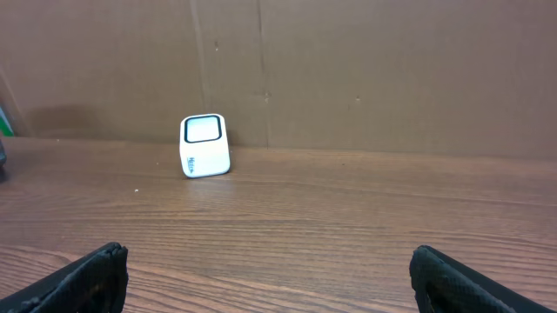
> Is the point at <339, 71> farther from the camera than the point at <280, 201>, or is it the other way around?
A) the point at <339, 71> B) the point at <280, 201>
A) the point at <339, 71>
> Give me the depth of the point at <356, 55>.
A) 1541 millimeters B) 764 millimeters C) 1085 millimeters D) 538 millimeters
D) 538 millimeters
> Nearer to camera: the point at <445, 167>, or the point at <140, 253>?
A) the point at <445, 167> B) the point at <140, 253>
B) the point at <140, 253>
> Along the viewing direction, how far away is the point at <418, 254>?
A) 91 millimeters B) 35 millimeters C) 56 millimeters D) 148 millimeters
A) 91 millimeters
> What's the distance to the point at <432, 109> from the camera position?
A) 371 millimeters B) 547 millimeters C) 251 millimeters
B) 547 millimeters
> Give me the direct distance from the point at <280, 201> to the point at <432, 109>.
A) 571 millimeters B) 216 millimeters C) 351 millimeters D) 132 millimeters
C) 351 millimeters
